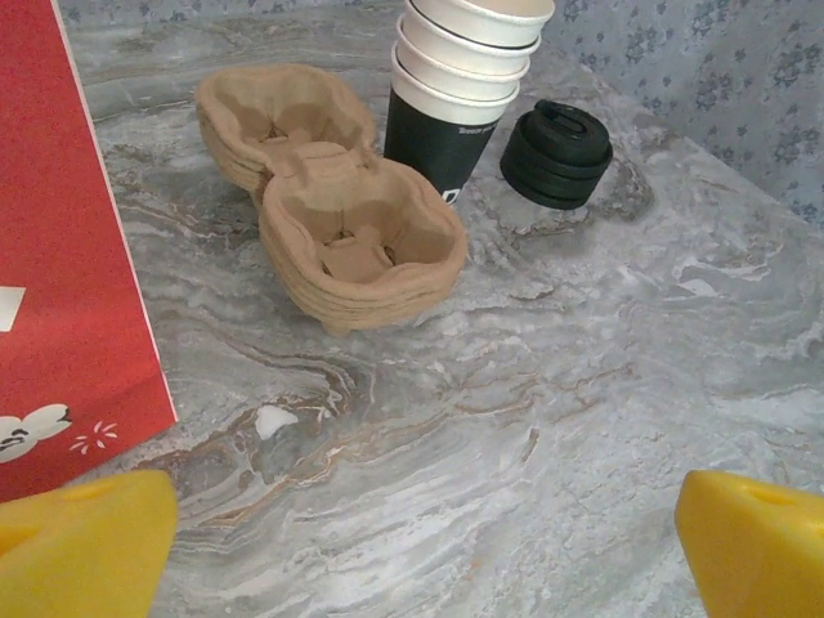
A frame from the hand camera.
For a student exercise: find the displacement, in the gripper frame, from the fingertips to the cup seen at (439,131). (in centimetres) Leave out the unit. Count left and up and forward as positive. -0.9, 3.5, 27.6
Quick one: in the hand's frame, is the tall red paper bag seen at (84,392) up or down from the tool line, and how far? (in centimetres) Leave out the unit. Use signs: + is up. -4.0
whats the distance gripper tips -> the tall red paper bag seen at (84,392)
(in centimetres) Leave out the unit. 16.4
